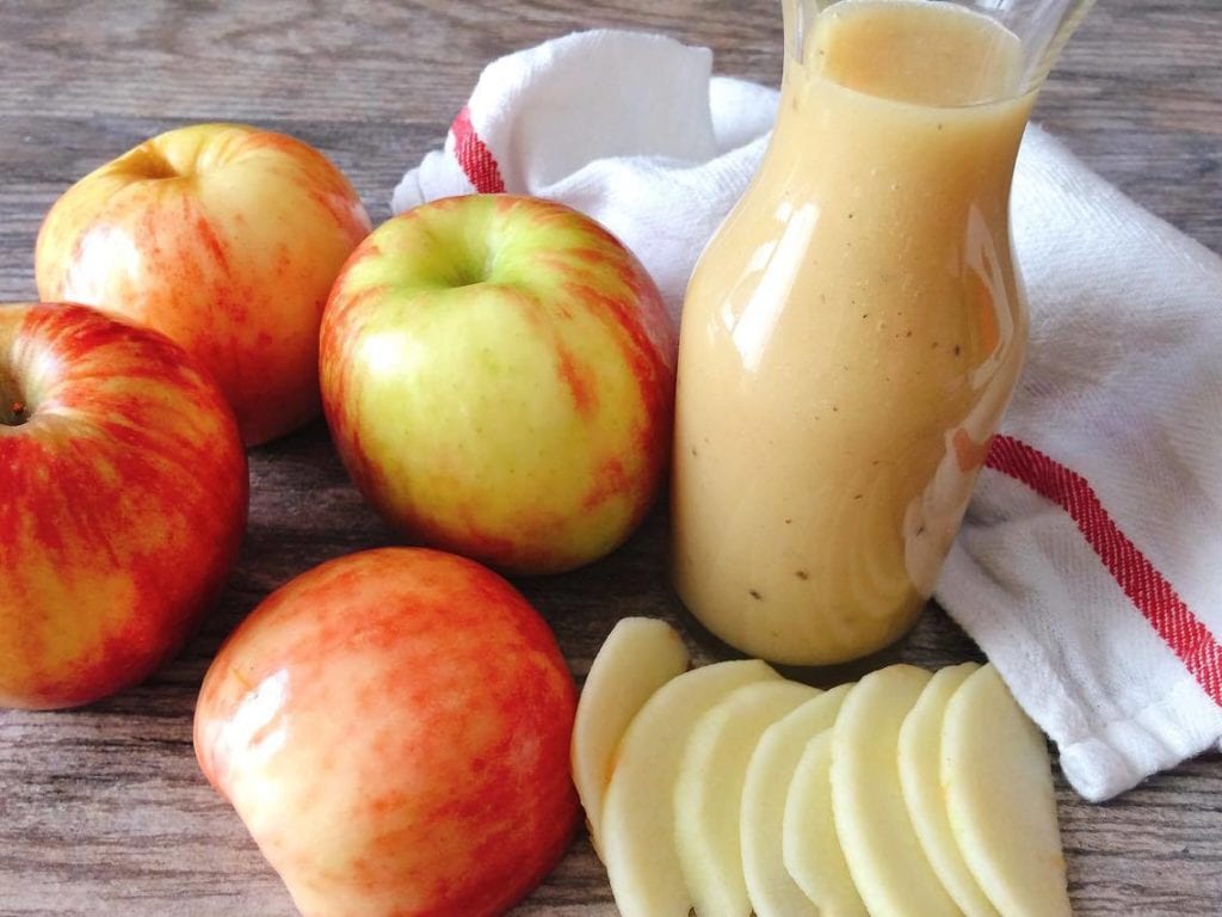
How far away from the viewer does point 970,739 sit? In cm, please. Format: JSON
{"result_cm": 35.3}

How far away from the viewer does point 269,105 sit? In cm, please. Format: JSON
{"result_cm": 53.0}

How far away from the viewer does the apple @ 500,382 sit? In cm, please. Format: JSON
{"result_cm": 35.6}

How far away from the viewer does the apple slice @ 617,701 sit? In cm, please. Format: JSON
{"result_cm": 35.4}

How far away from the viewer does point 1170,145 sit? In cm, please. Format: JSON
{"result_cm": 51.3}

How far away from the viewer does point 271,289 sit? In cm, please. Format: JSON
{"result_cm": 39.1}

